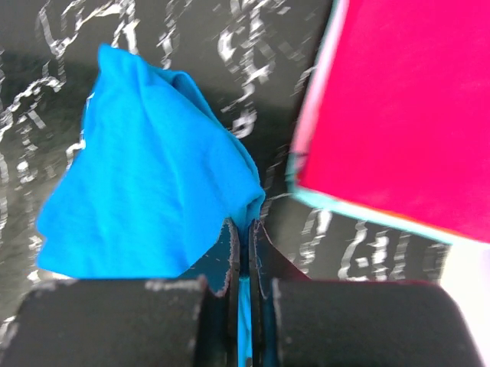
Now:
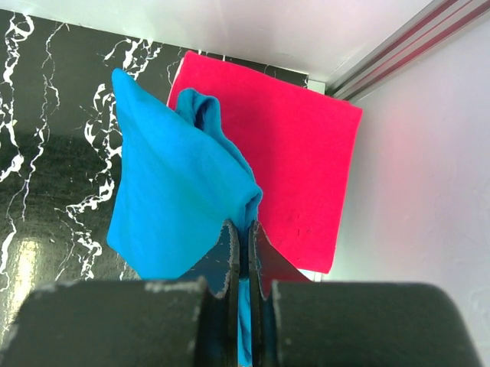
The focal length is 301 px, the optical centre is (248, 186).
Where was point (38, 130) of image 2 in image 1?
[163, 38]
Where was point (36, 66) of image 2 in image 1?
out of view
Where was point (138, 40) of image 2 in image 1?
out of view
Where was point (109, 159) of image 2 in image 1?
[248, 84]
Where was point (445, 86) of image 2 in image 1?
out of view
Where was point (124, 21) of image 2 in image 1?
out of view
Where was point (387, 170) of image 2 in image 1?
out of view
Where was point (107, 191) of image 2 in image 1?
[244, 126]
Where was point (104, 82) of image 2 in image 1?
out of view
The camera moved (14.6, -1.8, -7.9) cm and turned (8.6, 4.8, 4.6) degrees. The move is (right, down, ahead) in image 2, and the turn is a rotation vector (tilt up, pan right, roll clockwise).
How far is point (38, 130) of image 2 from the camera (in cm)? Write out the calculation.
In image 1: (163, 38)
Lens distortion: small
Without the rotation = (163, 38) rotated by (-8.6, -4.8, -4.6) degrees = (131, 95)
Parallax in x = 131 - 38 = 93 px
Pixels from centre = 131 - 248 = -117 px
Depth = (focal length × move right - pixels from centre × move ahead) / parallax = (301 × 14.6 - (-117) × (-7.9)) / 93 = (4394.6 - 924.3) / 93 = 3470.3 / 93 = 37.3 cm
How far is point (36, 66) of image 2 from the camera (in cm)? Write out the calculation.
In image 1: out of view, so can't triangulate
Estimated depth ≈ 36.7 cm
